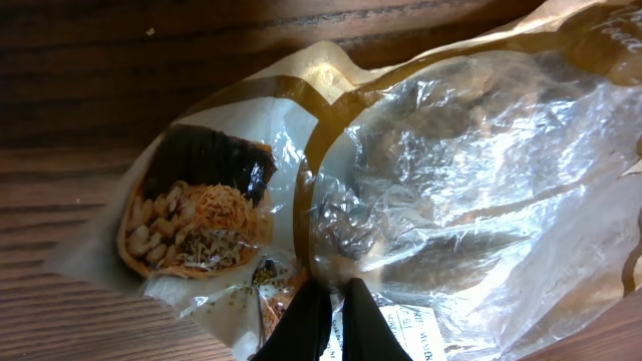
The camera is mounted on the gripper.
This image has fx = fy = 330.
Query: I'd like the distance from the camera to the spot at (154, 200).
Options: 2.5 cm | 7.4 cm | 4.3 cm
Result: 7.4 cm
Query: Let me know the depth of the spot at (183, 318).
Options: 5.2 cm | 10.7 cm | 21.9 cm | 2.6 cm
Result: 10.7 cm
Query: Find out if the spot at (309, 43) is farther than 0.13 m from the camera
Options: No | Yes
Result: No
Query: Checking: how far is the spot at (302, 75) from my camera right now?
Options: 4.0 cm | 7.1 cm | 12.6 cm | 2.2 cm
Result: 7.1 cm
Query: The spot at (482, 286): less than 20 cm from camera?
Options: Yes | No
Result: Yes
